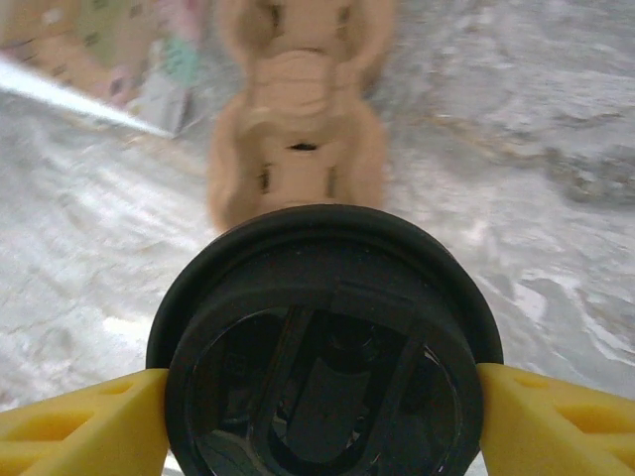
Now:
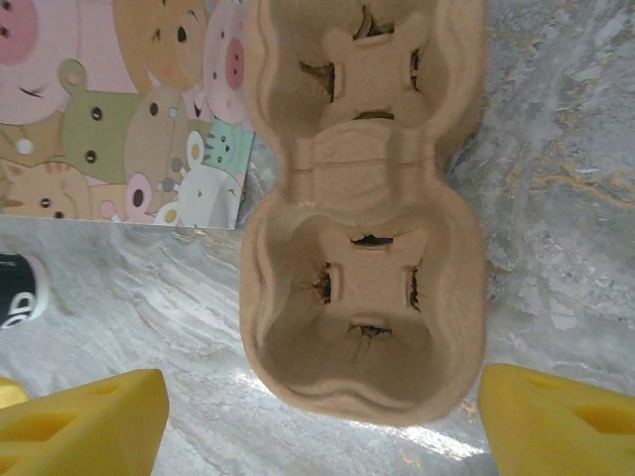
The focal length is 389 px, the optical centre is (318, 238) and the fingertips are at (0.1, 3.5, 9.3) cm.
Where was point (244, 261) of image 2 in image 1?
[213, 148]
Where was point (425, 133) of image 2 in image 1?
[352, 66]
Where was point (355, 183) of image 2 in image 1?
[303, 96]
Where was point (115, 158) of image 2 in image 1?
[107, 46]
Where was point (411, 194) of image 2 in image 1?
[340, 109]
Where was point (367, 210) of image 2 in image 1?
[310, 117]
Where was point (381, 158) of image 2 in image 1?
[323, 79]
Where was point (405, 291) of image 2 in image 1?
[324, 184]
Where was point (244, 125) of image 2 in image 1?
[193, 44]
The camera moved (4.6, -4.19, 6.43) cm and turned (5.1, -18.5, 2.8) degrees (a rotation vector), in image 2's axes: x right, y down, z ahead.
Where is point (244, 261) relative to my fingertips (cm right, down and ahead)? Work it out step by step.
In image 1: (213, 148)
Lens distortion: small
Corrected for the turn = (213, 148) rotated by (-5.1, 18.5, -2.8) degrees = (339, 188)
Parallax in x = 339 - 244 = 95 px
Pixels from centre = 339 - 318 = 21 px
Depth = (focal length × move right - pixels from centre × move ahead) / parallax = (389 × 4.6 - 21 × 6.43) / 95 = (1789.4 - 135.03) / 95 = 1654.37 / 95 = 17.4 cm
Right of the camera = (x - centre x) × depth / focal length = (244 - 318) × 17.4 / 389 = -3.3 cm
Down from the camera = (y - centre y) × depth / focal length = (261 - 238) × 17.4 / 389 = 1.0 cm
Offset = (right, down, depth) - fingertips = (-3.3, 1.0, 17.4) - (0.1, 3.5, 9.3) = (-3.4, -2.5, 8.1) cm
Would the fingertips close on that exact spot? no
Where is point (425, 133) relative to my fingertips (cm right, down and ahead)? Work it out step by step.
In image 1: (352, 66)
Lens distortion: small
Corrected for the turn = (352, 66) rotated by (-5.1, 18.5, -2.8) degrees = (475, 90)
Parallax in x = 475 - 425 = 50 px
Pixels from centre = 475 - 318 = 157 px
Depth = (focal length × move right - pixels from centre × move ahead) / parallax = (389 × 4.6 - 157 × 6.43) / 50 = (1789.4 - 1009.51) / 50 = 779.89 / 50 = 15.6 cm
Right of the camera = (x - centre x) × depth / focal length = (425 - 318) × 15.6 / 389 = 4.3 cm
Down from the camera = (y - centre y) × depth / focal length = (133 - 238) × 15.6 / 389 = -4.2 cm
Offset = (right, down, depth) - fingertips = (4.3, -4.2, 15.6) - (0.1, 3.5, 9.3) = (4.2, -7.7, 6.3) cm
Would the fingertips close on that exact spot? no
